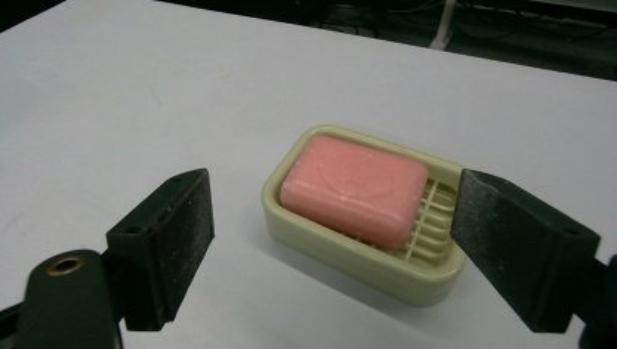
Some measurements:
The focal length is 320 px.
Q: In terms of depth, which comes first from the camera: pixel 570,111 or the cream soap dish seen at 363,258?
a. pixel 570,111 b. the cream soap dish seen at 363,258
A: b
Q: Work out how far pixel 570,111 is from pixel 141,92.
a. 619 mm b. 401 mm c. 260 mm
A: b
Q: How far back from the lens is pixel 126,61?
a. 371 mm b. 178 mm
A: a
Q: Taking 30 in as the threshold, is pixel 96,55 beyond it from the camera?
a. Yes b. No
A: b
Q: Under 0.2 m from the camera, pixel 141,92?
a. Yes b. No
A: b
